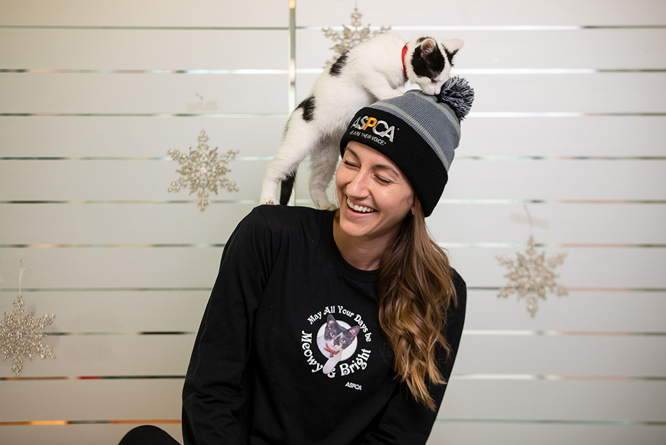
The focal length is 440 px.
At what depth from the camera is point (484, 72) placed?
1783 millimetres

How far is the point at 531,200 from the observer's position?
1.82 meters

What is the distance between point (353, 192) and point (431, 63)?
35 cm

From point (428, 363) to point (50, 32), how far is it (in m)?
1.88

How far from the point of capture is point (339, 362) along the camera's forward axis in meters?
1.08

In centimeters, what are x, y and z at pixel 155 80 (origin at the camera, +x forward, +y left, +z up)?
(176, 72, 57)

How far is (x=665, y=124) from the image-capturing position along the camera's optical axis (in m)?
1.80

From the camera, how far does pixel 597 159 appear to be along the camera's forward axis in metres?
1.81

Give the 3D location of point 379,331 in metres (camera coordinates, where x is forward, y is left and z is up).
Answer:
(1.11, -0.12, -0.28)

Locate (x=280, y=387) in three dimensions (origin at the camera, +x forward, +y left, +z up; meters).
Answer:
(1.08, 0.13, -0.40)

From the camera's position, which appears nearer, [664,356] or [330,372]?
[330,372]

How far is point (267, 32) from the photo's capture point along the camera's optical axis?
1.76 m

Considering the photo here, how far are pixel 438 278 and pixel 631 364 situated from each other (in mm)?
1330

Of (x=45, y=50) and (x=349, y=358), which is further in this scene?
(x=45, y=50)

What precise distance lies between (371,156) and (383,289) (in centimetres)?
34

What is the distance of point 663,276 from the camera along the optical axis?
6.04ft

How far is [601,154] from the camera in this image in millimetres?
1812

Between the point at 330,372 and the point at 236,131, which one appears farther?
the point at 236,131

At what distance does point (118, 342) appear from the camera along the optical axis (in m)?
1.83

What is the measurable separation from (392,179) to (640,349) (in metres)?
1.59

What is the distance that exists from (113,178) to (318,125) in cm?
106
